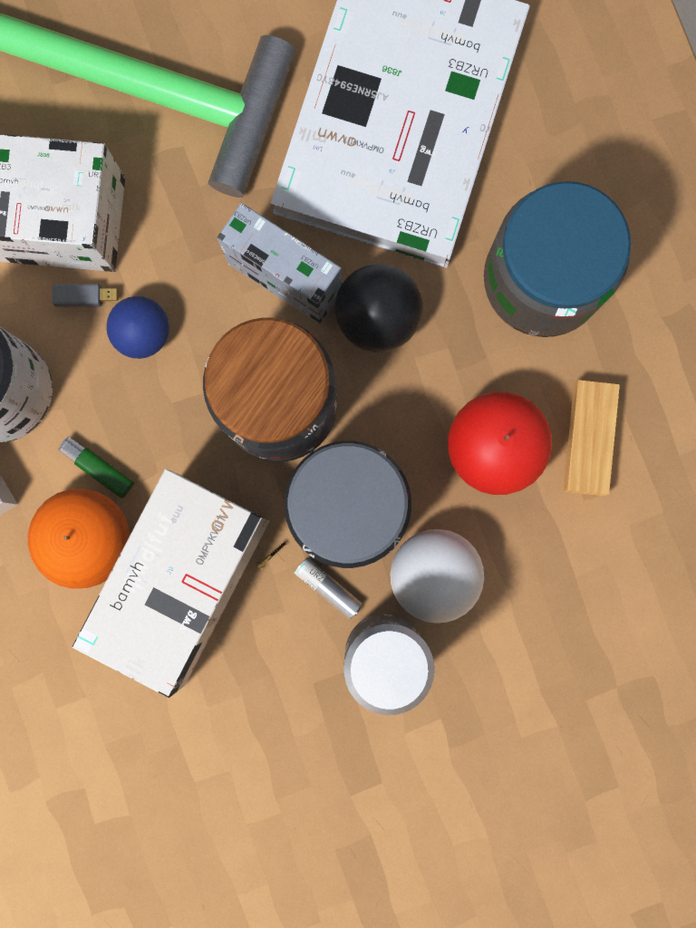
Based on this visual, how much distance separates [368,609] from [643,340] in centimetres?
27.0

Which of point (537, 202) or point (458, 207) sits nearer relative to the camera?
point (537, 202)

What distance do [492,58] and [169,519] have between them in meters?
0.39

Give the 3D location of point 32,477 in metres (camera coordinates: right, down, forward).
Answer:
(-0.221, 0.009, 0.854)

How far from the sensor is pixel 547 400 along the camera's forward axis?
85.7 cm

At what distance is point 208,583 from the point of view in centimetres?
77.5

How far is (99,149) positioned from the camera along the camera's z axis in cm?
79.5

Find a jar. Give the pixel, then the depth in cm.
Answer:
(271, 389), 72.9 cm

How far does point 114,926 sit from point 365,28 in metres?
0.64

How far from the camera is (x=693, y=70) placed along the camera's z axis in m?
0.87

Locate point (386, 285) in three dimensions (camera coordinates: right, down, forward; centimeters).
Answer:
(2.5, -11.7, 80.4)

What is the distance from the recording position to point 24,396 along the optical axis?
0.79 m

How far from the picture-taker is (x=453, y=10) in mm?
851

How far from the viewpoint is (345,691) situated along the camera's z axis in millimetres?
842

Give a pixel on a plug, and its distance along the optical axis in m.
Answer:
(82, 294), 0.850 m

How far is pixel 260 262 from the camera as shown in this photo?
0.79m

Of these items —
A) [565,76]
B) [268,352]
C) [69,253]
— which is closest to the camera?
[268,352]

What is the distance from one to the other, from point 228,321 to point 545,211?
23.6 centimetres

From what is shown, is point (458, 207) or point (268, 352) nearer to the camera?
point (268, 352)
